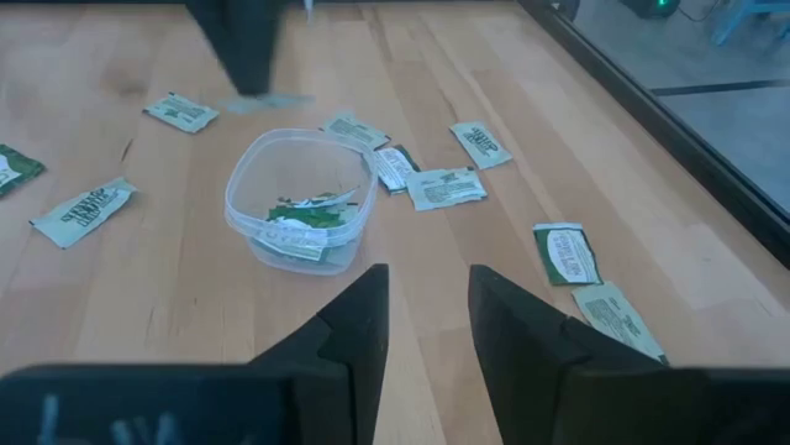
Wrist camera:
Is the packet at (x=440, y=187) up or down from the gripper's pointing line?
To aim directly at the packet at (x=440, y=187), the end effector must shift, in its own frame, down.
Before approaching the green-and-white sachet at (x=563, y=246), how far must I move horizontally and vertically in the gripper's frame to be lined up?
Move the gripper 112 mm to the right and 63 mm down.
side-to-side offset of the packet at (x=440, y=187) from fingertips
25 mm to the right, more or less.
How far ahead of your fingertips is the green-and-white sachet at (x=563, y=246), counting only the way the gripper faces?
168 mm more.
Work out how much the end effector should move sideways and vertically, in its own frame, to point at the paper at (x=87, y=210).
To line the gripper up with the paper at (x=87, y=210) in its own frame, it should move 227 mm to the left and 34 mm down.
